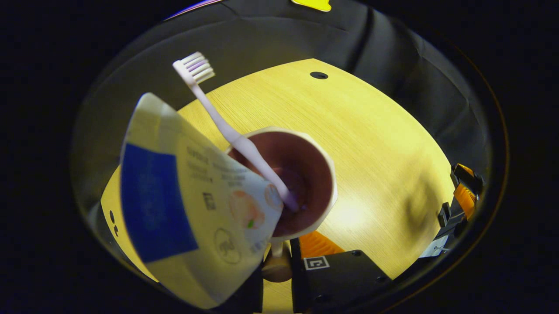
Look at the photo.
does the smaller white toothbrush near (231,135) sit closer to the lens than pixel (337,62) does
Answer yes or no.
yes

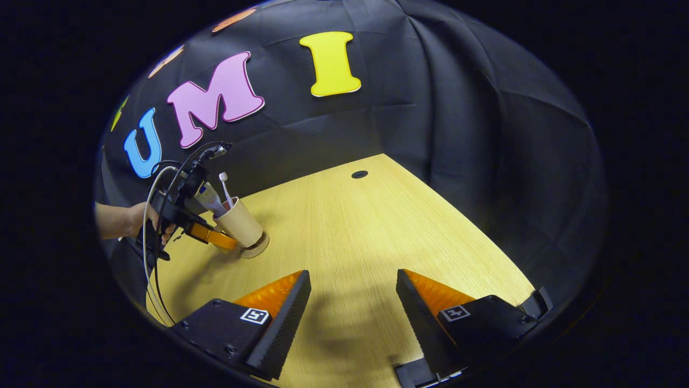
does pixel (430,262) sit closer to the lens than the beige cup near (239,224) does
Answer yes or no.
yes

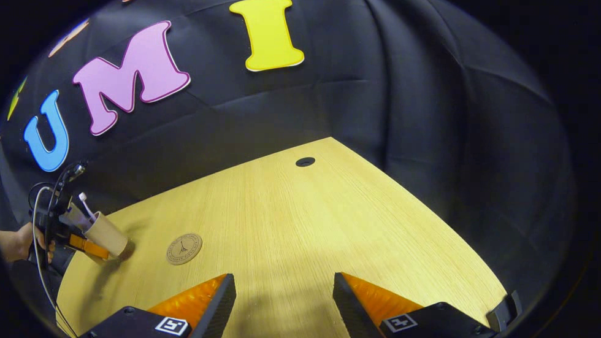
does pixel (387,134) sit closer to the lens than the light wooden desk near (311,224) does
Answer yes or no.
no

